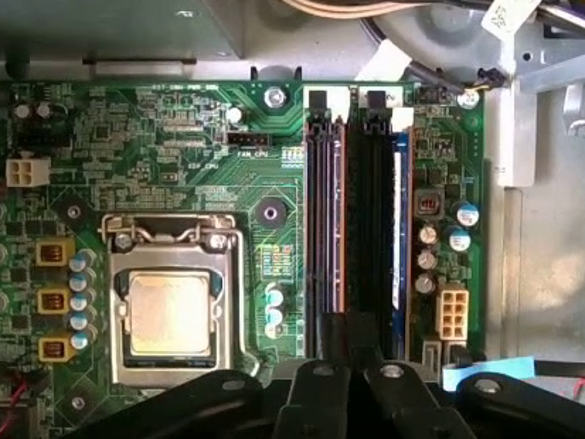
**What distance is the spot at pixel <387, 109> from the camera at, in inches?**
7.7

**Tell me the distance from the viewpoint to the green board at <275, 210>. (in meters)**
0.212

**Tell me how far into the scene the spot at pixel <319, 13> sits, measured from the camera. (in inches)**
7.8

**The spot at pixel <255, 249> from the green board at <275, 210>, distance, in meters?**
0.017

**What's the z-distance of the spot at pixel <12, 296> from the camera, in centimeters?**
21.9

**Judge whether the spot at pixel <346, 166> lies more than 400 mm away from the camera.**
no

